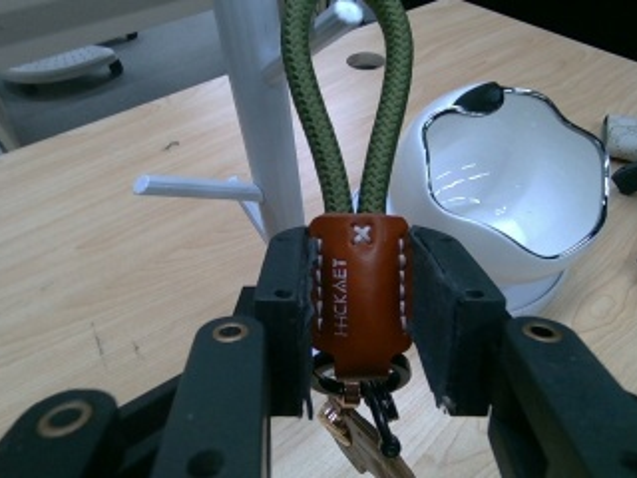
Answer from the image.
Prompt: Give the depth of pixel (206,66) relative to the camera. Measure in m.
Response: 1.82 metres or so.

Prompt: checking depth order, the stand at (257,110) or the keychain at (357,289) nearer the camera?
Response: Pretty sure it's the keychain.

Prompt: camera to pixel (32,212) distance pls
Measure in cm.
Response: The depth is 38 centimetres.

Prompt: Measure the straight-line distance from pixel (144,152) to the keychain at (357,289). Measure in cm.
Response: That's roughly 40 centimetres.

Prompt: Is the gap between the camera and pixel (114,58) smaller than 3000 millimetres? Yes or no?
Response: Yes

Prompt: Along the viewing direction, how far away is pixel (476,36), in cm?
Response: Looks like 60 centimetres.

